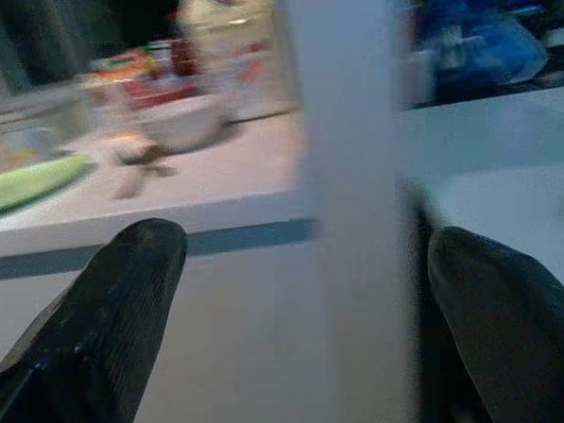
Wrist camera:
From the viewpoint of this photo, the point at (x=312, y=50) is 309 mm away.
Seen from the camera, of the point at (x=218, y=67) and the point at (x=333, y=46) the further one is the point at (x=218, y=67).
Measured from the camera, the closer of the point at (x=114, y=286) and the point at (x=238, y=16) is the point at (x=114, y=286).
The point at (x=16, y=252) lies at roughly 449 mm from the camera.
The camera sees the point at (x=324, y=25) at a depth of 300 mm.
